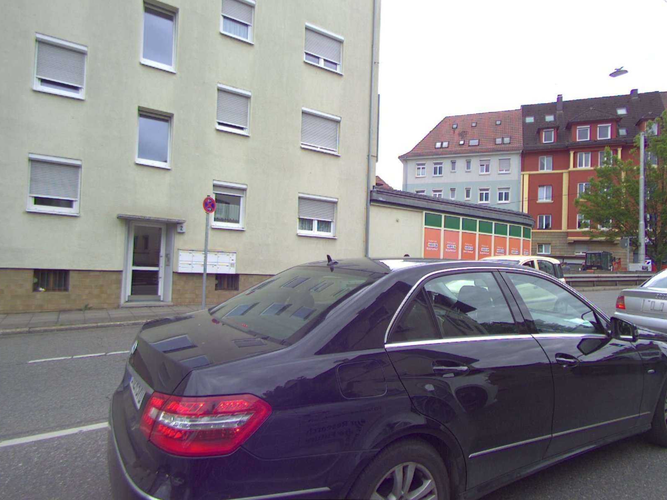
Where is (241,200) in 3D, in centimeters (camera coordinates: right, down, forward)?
(-295, -152, 1315)

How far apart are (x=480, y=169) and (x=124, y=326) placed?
48.6 metres

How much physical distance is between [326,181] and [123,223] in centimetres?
675

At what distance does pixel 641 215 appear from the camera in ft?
88.7

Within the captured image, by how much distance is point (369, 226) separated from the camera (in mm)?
15881

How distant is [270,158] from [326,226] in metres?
3.13

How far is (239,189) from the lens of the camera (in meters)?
13.1

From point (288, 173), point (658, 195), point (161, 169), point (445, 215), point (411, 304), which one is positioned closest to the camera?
point (411, 304)

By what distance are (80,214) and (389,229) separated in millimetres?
10546

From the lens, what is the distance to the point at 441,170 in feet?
170

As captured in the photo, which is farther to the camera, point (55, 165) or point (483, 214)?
point (483, 214)

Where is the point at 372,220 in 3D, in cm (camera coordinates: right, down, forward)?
(150, -109, 1594)

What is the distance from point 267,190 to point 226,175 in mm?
1414

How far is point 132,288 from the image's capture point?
1267 cm

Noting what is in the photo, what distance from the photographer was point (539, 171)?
47942mm

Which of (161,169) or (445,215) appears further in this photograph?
(445,215)

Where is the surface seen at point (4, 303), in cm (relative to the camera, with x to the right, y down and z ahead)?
(-787, 124, 978)

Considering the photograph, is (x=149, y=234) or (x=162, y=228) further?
(x=149, y=234)

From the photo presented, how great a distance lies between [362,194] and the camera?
15.6m

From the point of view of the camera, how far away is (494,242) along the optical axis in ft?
65.7

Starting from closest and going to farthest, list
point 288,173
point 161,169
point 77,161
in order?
point 77,161 < point 161,169 < point 288,173

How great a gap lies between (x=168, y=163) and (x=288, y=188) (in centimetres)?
386

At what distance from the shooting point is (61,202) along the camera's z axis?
10.6 m
